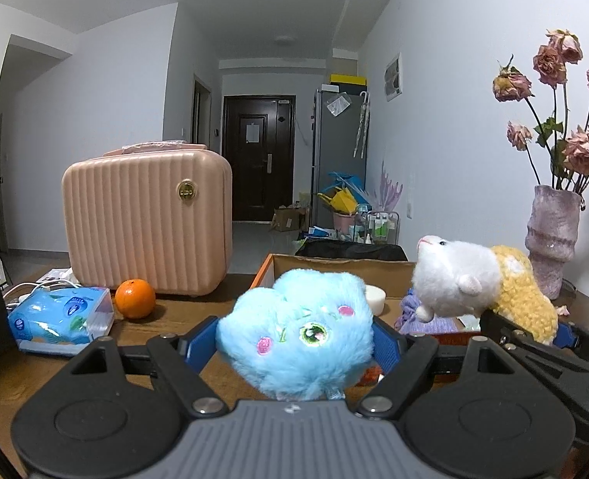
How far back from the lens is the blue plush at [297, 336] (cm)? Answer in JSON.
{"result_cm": 12.2}

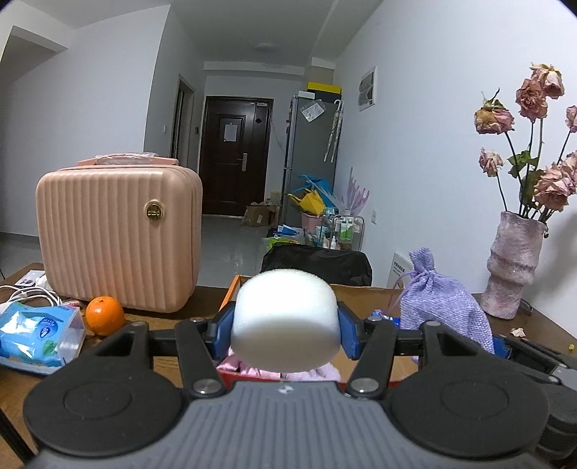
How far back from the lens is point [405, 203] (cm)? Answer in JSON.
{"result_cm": 141.1}

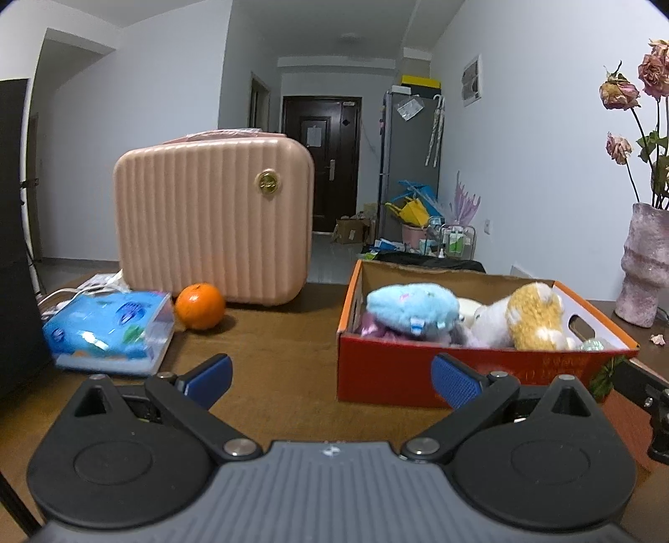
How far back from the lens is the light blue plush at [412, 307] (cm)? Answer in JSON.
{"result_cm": 26.0}

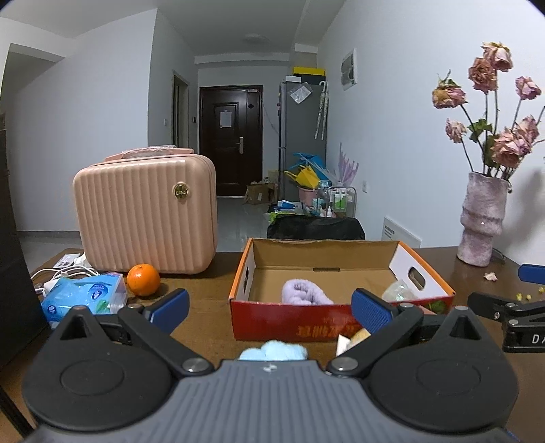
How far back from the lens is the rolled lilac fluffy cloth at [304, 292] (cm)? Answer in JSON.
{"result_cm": 35.5}

